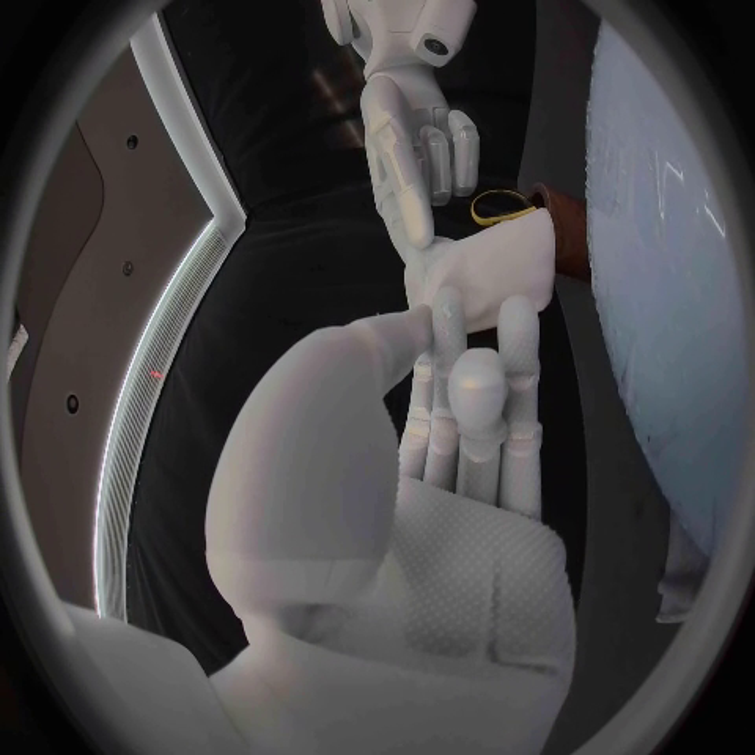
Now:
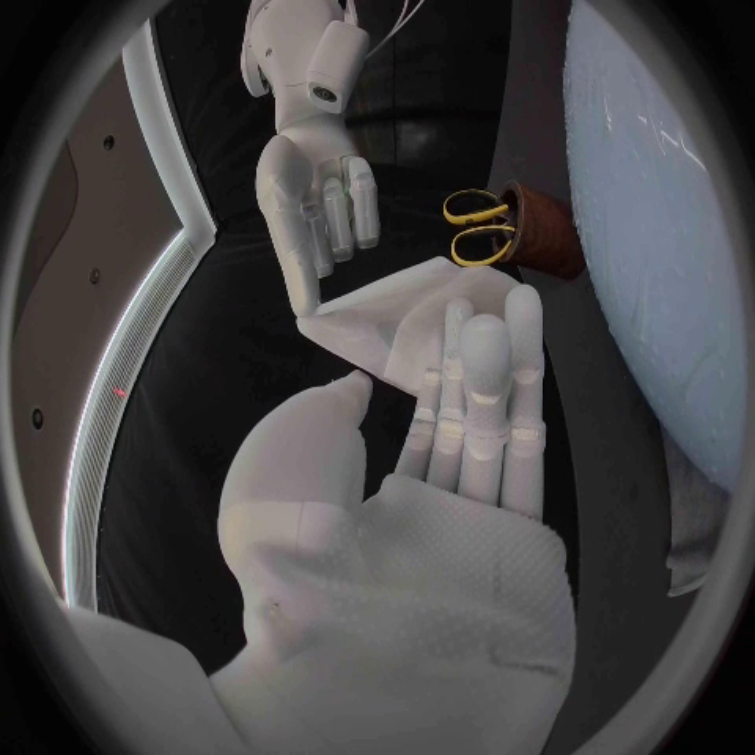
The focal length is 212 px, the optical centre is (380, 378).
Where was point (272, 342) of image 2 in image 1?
[304, 327]
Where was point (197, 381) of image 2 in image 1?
[231, 364]
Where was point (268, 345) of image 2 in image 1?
[299, 330]
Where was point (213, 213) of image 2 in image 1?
[242, 201]
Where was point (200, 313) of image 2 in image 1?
[233, 299]
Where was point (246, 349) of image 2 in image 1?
[278, 334]
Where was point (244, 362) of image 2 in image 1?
[277, 346]
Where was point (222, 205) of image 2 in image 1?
[251, 193]
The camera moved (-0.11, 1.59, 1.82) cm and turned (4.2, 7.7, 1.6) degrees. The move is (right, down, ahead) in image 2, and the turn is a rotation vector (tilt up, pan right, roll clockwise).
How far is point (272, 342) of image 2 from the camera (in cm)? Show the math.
Same point in image 1: (304, 327)
Lens distortion: too large to triangulate
Depth ≈ 70.7 cm
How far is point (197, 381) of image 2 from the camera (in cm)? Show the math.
Same point in image 1: (231, 364)
Lens distortion: too large to triangulate
Depth ≈ 67.3 cm
